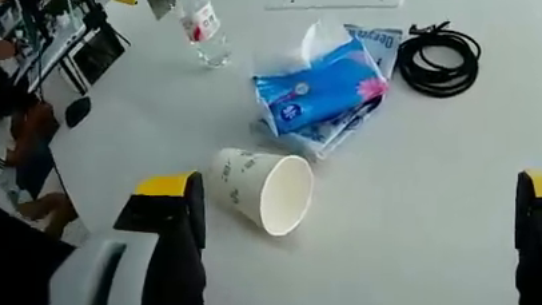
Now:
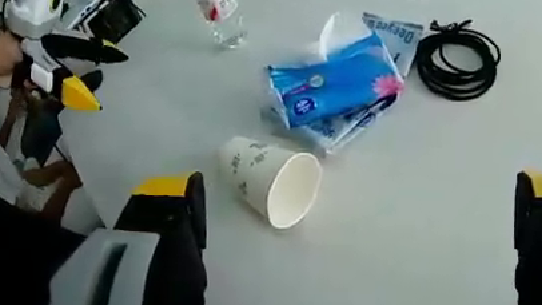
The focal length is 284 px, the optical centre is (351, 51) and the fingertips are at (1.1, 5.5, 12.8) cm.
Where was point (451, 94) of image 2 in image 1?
[436, 92]
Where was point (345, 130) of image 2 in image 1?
[333, 134]
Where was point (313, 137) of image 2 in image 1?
[302, 141]
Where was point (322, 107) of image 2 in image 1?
[309, 112]
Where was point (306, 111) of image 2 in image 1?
[293, 117]
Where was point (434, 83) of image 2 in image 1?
[418, 83]
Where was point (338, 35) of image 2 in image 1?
[320, 41]
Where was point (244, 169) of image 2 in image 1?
[235, 176]
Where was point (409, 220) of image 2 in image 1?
[405, 216]
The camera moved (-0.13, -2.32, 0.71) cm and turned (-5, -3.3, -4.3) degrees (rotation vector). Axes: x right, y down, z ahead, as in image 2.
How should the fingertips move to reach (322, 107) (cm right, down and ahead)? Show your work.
In image 1: (309, 112)
Lens distortion: small
Corrected for the turn = (309, 112) rotated by (5, 3.3, 4.3) degrees = (323, 84)
Disparity in y = 84 - 107 = -23 px
Pixels from centre = 84 - 51 = 33 px
Depth = (focal length * move down - pixels from centre * move ahead) / disparity = (284 * (-2.32) - 33 * 0.71) / (-23) = (-658.88 - 23.43) / (-23) = -682.31 / (-23) = 29.7 cm
Right of the camera ~ -3.1 cm
Down from the camera ~ 6.0 cm
Offset = (right, down, depth) - fingertips = (-3.1, 6.0, 29.7) - (1.1, 5.5, 12.8) = (-4.2, 0.5, 16.9) cm
If I closed now, would that point be between the fingertips? no
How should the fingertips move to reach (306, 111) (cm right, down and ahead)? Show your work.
In image 1: (293, 117)
Lens distortion: small
Corrected for the turn = (293, 117) rotated by (5, 3.3, 4.3) degrees = (307, 87)
Disparity in y = 87 - 111 = -24 px
Pixels from centre = 87 - 51 = 36 px
Depth = (focal length * move down - pixels from centre * move ahead) / disparity = (284 * (-2.32) - 36 * 0.71) / (-24) = (-658.88 - 25.56) / (-24) = -684.44 / (-24) = 28.5 cm
Right of the camera ~ -4.7 cm
Down from the camera ~ 6.2 cm
Offset = (right, down, depth) - fingertips = (-4.7, 6.2, 28.5) - (1.1, 5.5, 12.8) = (-5.8, 0.7, 15.7) cm
If I closed now, would that point be between the fingertips? no
